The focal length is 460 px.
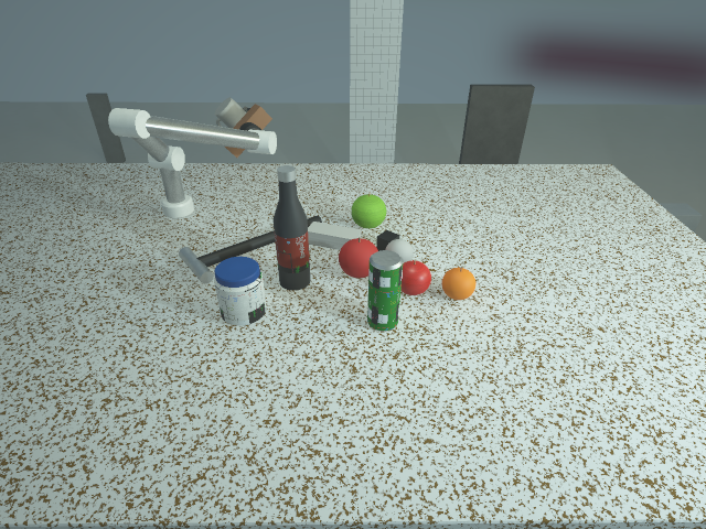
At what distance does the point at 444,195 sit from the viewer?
47.62 inches

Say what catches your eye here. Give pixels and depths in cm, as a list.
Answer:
- block (331, 235): 97.7 cm
- can (384, 290): 72.7 cm
- jar (239, 291): 74.3 cm
- hammer (234, 250): 94.8 cm

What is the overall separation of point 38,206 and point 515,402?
3.836ft

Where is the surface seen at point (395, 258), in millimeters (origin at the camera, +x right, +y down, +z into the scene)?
(66, -9, 723)

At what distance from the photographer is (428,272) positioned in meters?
0.838

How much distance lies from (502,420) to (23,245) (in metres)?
1.015

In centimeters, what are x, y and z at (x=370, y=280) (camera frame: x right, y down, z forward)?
(2.7, 2.5, 73.7)

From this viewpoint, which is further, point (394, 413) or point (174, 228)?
point (174, 228)

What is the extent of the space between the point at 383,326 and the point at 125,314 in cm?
45.2

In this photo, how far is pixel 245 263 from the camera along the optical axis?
773mm

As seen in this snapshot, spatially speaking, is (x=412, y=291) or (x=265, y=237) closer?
(x=412, y=291)

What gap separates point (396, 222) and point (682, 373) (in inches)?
24.22

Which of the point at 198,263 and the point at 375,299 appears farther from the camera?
the point at 198,263

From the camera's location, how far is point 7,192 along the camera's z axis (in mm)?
1208

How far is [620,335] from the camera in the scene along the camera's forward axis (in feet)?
2.550

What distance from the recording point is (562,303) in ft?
2.776

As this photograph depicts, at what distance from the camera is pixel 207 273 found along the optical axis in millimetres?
879

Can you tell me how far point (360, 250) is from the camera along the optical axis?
86.3 centimetres
